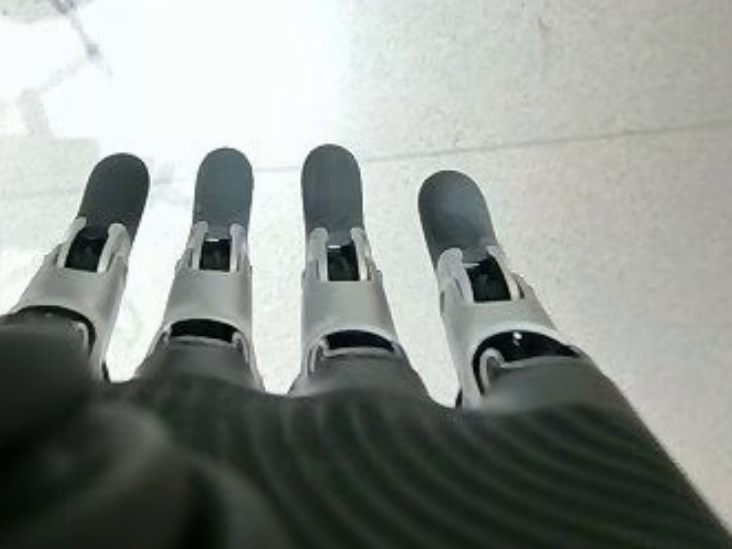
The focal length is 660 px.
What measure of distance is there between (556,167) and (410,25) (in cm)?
17.9

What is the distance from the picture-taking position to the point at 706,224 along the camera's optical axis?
657mm

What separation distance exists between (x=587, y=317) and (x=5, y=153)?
21.21 inches

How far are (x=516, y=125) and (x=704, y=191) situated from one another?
182mm

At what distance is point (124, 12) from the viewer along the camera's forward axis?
1.530ft

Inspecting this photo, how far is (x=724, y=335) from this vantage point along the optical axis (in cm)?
71.1

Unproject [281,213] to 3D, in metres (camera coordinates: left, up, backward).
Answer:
(0.071, 0.052, -0.568)

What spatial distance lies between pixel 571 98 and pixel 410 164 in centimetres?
14.2

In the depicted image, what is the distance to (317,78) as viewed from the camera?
52.6 cm

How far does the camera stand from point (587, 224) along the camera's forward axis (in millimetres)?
632

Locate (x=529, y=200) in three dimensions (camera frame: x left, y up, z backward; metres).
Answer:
(-0.139, 0.067, -0.611)

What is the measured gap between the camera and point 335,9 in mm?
507

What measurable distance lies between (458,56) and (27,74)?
0.35 metres

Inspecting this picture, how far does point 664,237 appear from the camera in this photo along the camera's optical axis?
0.65 metres

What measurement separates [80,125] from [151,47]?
8.7 cm

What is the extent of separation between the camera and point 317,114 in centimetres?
53.8

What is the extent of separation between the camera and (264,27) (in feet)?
1.64

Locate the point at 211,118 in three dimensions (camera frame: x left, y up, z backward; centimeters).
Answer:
(12.5, 12.7, -51.9)
